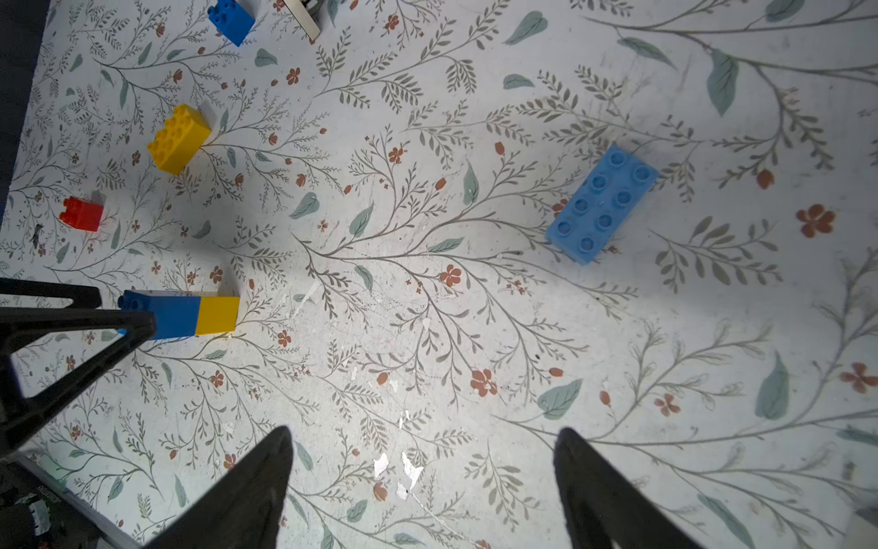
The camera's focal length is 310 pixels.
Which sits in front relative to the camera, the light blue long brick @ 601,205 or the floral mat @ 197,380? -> light blue long brick
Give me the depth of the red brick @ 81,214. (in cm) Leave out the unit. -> 36.4
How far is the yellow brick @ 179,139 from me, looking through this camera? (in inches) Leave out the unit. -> 12.5
